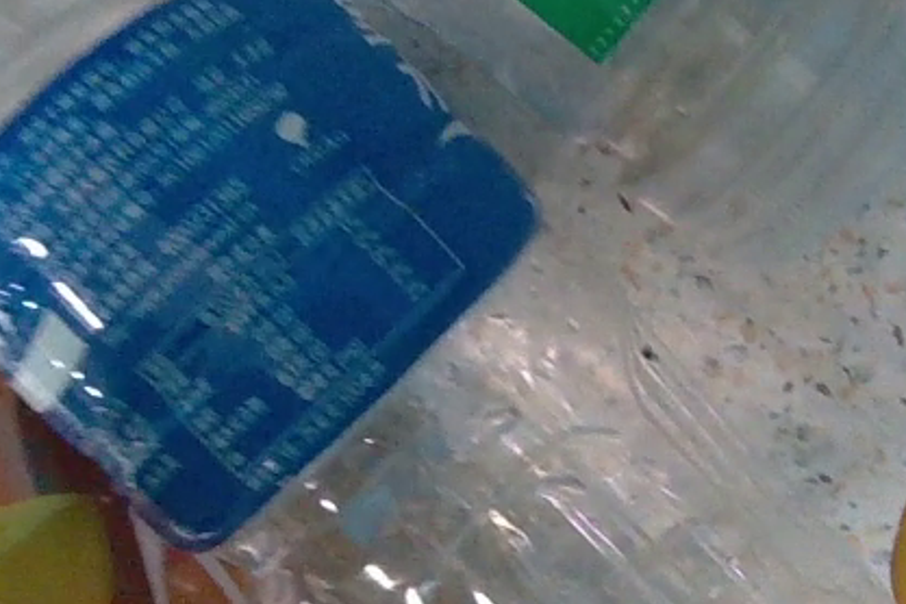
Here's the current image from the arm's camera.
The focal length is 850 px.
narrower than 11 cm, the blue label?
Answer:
yep
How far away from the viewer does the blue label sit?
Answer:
8 cm
